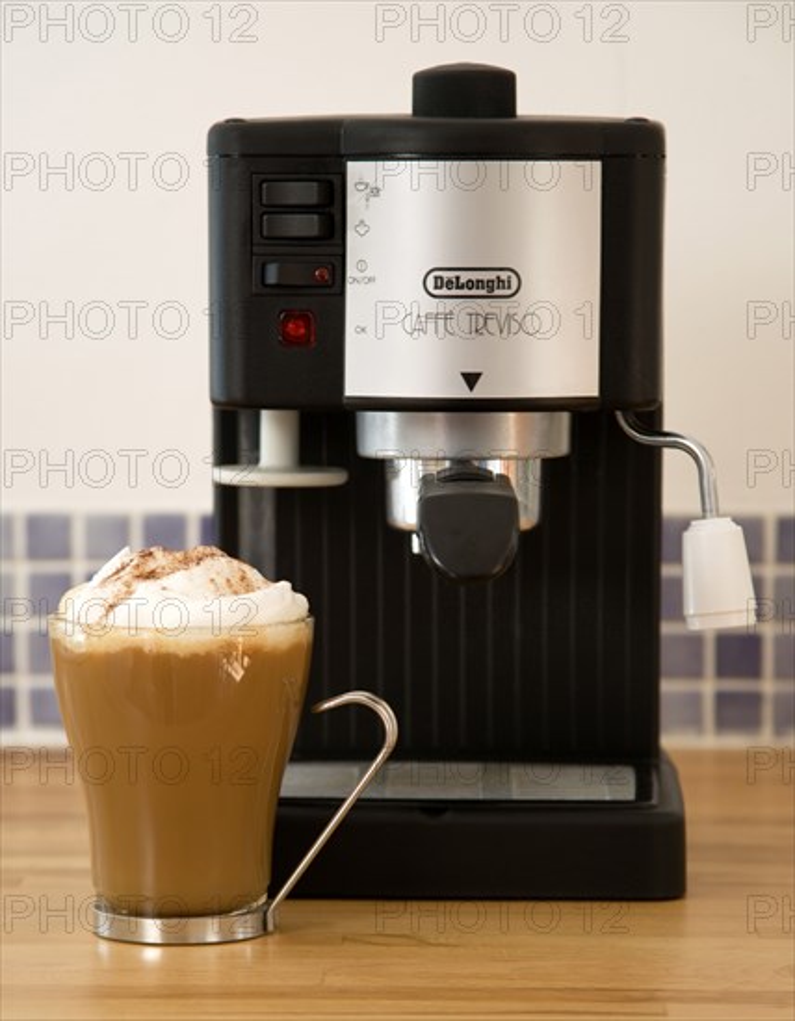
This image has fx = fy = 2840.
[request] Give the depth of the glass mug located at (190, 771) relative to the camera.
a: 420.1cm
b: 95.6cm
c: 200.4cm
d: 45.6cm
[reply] b
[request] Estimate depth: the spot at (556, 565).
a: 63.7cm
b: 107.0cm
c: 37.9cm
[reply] b
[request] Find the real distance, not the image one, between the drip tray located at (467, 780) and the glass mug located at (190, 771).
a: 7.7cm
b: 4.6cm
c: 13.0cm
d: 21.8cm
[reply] c
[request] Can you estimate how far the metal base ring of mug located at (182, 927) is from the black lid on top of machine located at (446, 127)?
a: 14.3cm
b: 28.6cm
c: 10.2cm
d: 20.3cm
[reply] b
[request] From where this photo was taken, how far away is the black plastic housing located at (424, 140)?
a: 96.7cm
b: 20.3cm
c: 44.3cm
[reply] a
